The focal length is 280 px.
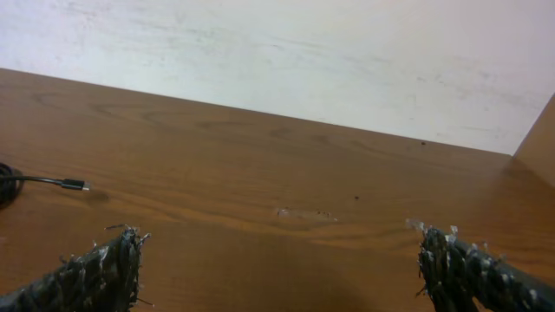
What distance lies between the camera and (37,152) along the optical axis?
37.4 cm

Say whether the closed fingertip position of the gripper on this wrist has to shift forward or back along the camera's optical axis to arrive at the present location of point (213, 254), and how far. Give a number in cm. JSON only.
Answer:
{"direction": "forward", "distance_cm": 19.1}

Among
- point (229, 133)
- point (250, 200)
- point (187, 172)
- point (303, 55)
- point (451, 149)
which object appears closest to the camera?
point (250, 200)

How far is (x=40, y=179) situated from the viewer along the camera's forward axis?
1.032 ft

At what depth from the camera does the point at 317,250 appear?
0.312 meters

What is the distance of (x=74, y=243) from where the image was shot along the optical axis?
27.0 cm

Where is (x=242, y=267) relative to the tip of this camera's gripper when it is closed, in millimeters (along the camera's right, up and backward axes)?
(-32, -77, -183)

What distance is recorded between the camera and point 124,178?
0.360 metres

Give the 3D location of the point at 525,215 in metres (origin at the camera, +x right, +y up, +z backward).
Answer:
(0.392, -0.095, -0.437)

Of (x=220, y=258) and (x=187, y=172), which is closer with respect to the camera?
(x=220, y=258)

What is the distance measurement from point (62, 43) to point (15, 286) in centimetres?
50.9

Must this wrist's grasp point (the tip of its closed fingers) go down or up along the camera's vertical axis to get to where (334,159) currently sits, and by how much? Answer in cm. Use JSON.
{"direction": "up", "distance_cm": 2.7}

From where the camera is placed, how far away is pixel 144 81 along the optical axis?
1.917ft

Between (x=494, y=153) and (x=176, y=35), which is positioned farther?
(x=494, y=153)

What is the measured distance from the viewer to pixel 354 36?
0.525m

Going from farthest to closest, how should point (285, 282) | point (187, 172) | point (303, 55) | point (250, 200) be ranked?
point (303, 55), point (187, 172), point (250, 200), point (285, 282)

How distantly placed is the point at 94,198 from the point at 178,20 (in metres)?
0.366

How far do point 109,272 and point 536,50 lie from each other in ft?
2.395

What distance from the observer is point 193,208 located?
33.6cm

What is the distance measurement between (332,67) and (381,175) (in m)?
0.233

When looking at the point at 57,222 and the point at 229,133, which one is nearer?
the point at 57,222

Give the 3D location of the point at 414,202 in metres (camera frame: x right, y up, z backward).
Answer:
(0.209, -0.071, -0.419)

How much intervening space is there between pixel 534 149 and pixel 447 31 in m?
0.317

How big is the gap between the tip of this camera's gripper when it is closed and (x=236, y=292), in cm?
18.8

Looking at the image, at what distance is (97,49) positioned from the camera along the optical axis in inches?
21.92

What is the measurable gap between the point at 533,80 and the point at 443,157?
226 millimetres

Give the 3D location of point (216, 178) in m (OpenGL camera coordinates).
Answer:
(-0.081, -0.032, -0.391)
